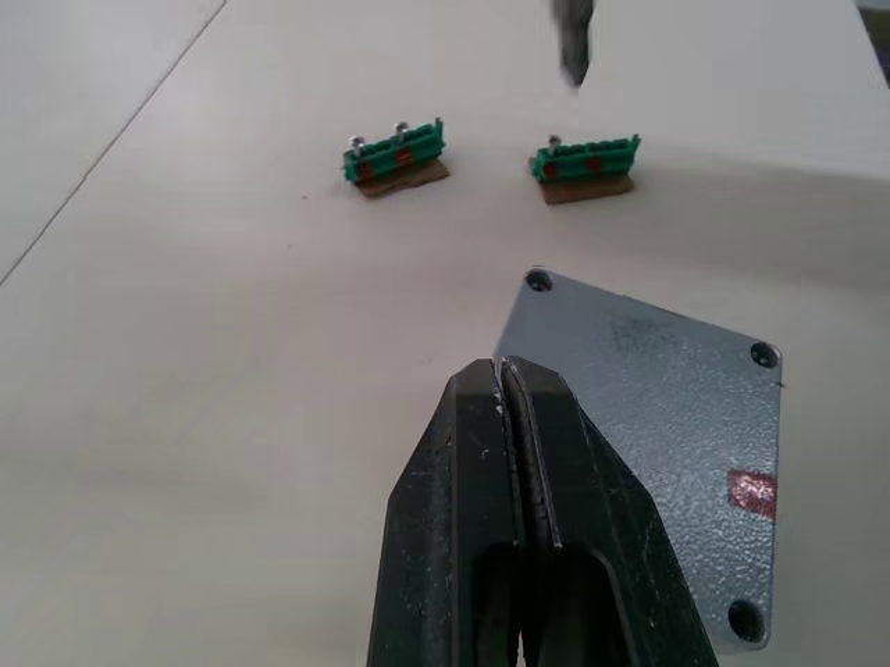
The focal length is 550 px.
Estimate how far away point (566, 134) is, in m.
0.276
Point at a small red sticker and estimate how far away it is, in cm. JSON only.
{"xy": [753, 489], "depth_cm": 11.7}
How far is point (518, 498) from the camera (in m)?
0.064
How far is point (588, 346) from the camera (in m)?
0.133
